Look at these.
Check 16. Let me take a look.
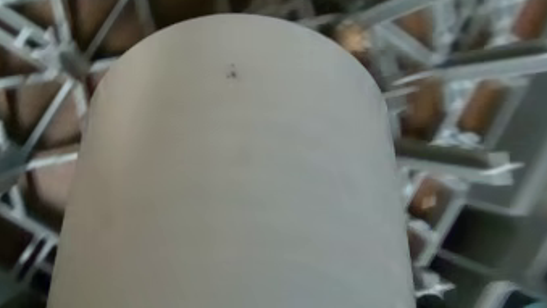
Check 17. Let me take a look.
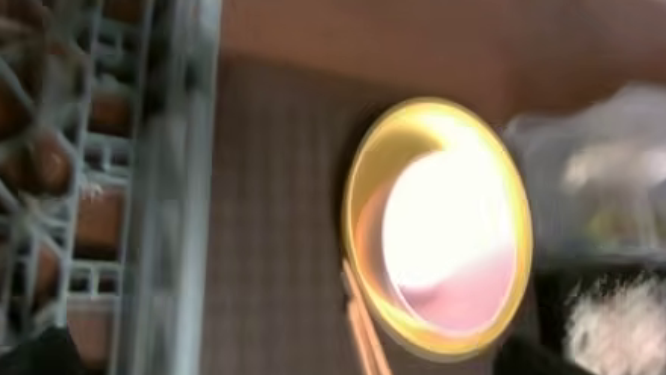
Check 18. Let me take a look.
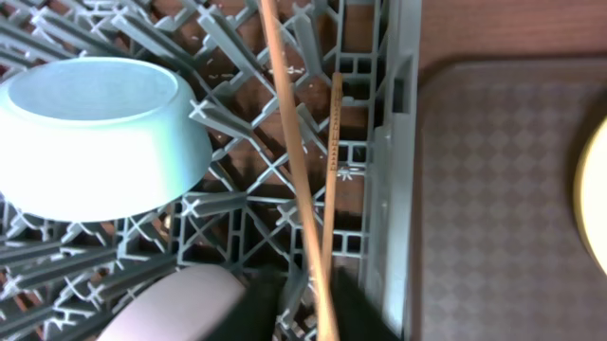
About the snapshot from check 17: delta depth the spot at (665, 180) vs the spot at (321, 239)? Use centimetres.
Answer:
25.1 centimetres, approximately.
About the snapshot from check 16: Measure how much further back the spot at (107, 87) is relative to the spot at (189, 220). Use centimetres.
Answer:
2.4 centimetres.
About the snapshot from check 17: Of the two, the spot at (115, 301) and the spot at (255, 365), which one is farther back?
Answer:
My answer is the spot at (255, 365).
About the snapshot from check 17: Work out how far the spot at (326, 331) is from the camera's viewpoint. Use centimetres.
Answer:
Maybe 32.5 centimetres.
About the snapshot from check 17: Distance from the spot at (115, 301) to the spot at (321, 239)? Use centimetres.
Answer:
That's roughly 13.9 centimetres.
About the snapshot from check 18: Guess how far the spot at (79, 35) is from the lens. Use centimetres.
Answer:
Depth: 21.0 centimetres.
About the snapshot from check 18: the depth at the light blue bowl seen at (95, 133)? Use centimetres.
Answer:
Approximately 14.3 centimetres.
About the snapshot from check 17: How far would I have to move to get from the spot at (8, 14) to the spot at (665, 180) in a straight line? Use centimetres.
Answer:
~64.8 centimetres
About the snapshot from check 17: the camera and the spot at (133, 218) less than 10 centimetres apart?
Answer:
Nope
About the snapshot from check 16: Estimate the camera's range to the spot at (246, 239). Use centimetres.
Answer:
It's 7.5 centimetres away.
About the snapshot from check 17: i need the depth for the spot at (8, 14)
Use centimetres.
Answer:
Estimated at 24.3 centimetres.
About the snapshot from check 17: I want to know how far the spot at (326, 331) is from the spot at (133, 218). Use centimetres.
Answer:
That's roughly 14.9 centimetres.
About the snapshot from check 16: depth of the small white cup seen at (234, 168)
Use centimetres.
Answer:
Estimated at 8.1 centimetres.
